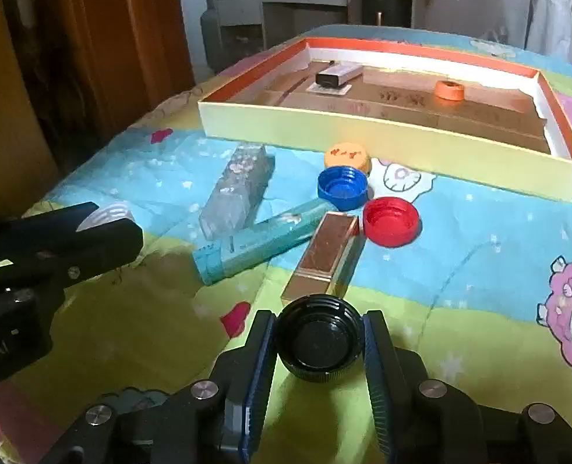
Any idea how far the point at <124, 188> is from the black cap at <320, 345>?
About 20.3 cm.
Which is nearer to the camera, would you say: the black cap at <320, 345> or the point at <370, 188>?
The black cap at <320, 345>.
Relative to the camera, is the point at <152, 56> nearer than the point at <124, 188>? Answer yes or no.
No.
